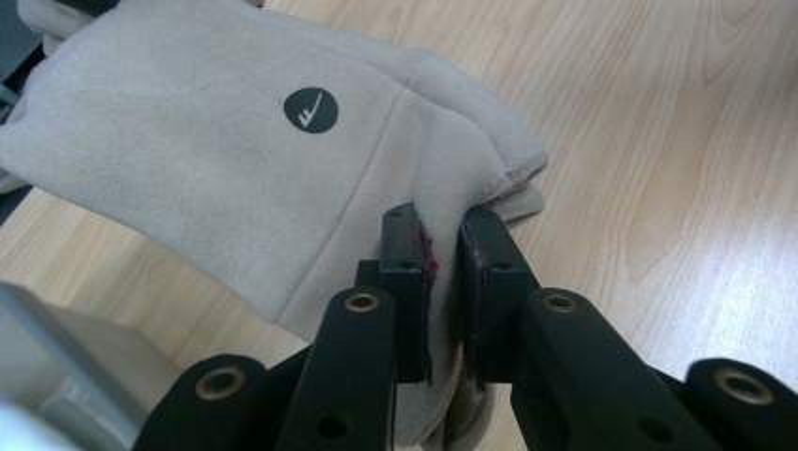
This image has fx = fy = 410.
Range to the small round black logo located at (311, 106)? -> approximately 138mm
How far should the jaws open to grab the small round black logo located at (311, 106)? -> approximately 18mm
